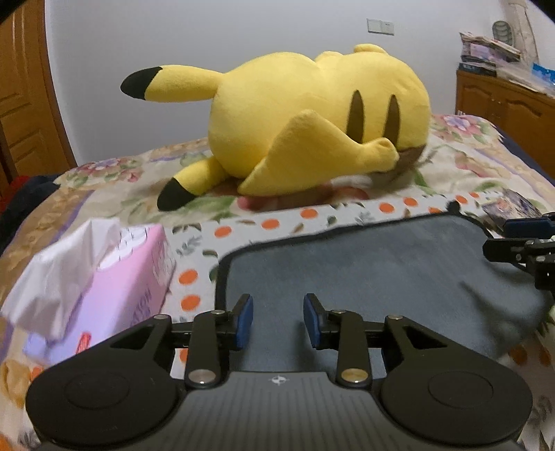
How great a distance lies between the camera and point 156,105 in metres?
1.158

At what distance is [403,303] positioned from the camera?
0.177 m

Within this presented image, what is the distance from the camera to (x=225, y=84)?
31.9 centimetres

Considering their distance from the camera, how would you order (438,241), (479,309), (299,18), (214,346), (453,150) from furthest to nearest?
1. (299,18)
2. (453,150)
3. (438,241)
4. (479,309)
5. (214,346)

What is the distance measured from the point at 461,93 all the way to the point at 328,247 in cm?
176.4

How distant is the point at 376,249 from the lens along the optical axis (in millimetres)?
233

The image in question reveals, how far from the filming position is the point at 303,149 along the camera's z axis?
0.921 feet

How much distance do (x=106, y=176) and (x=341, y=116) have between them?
547 millimetres

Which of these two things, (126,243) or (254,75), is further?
(254,75)

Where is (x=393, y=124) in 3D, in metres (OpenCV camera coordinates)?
(0.171, -0.175, 0.333)

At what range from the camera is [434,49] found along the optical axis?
3.430 feet

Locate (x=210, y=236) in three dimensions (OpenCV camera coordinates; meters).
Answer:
(-0.080, -0.004, 0.291)

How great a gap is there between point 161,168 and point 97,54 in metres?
1.204

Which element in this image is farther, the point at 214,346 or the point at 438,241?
the point at 438,241

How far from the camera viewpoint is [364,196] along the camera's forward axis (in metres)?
0.376

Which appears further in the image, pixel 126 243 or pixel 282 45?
pixel 282 45

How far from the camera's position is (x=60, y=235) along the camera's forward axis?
13.18 inches

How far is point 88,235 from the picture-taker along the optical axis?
0.521 feet

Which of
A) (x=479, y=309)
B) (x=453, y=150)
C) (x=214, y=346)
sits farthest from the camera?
(x=453, y=150)

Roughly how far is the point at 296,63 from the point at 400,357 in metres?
0.398

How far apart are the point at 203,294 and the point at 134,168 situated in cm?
50.1

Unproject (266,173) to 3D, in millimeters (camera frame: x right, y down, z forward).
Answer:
(-17, -83, 314)

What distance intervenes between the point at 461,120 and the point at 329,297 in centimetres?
85.3
